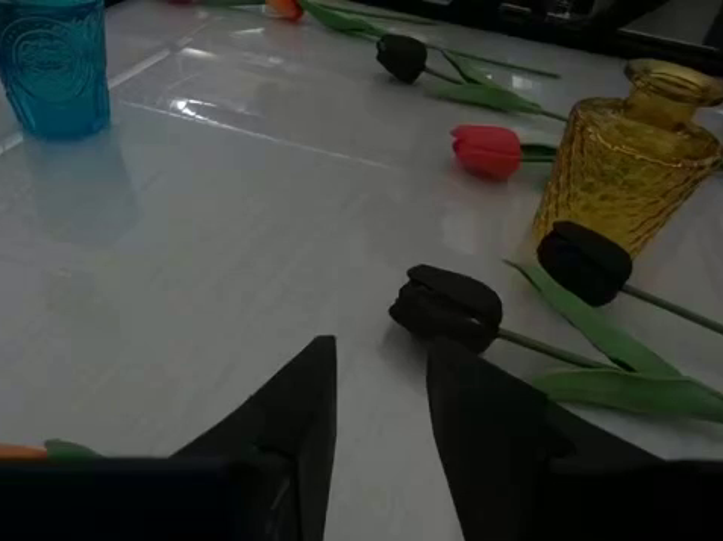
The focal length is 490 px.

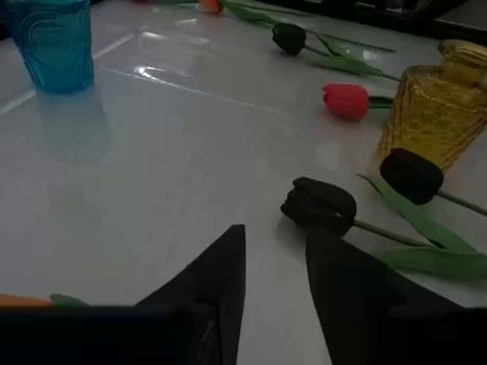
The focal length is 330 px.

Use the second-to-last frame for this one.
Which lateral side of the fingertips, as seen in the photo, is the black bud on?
Right.
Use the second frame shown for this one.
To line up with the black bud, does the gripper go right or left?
Right.
